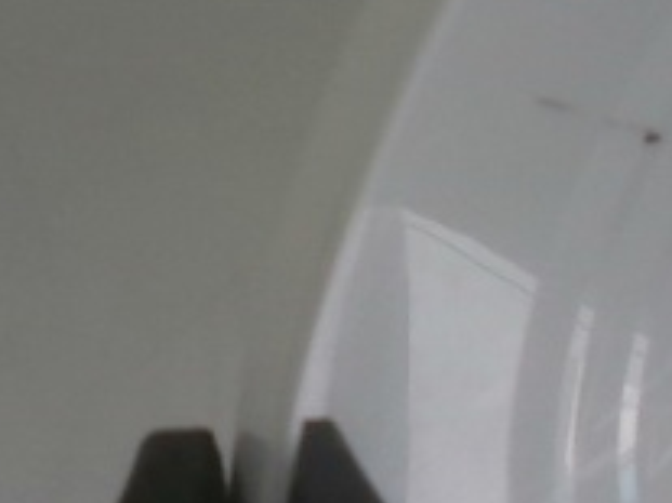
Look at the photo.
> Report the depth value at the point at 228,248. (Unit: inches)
Depth: 7.7 inches.
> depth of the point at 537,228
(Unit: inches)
Depth: 4.9 inches.
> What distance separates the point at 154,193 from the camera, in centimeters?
Estimated at 19.1 centimeters.
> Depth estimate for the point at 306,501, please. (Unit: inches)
Approximately 4.0 inches.
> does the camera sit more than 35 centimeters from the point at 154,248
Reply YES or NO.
NO
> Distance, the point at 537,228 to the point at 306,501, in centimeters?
They're about 3.5 centimeters apart.
